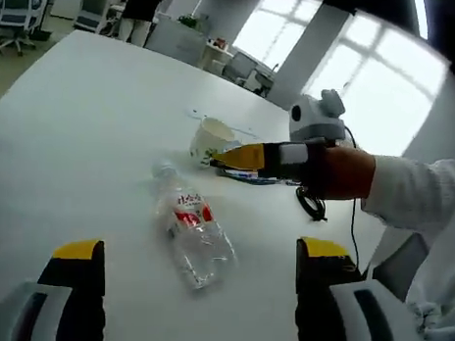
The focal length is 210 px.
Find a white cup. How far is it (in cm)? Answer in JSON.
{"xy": [215, 134], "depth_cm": 37.8}
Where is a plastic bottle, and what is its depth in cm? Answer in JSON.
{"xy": [201, 247], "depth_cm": 21.1}
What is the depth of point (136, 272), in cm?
18.7
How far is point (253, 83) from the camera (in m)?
3.27
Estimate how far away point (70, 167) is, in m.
0.24
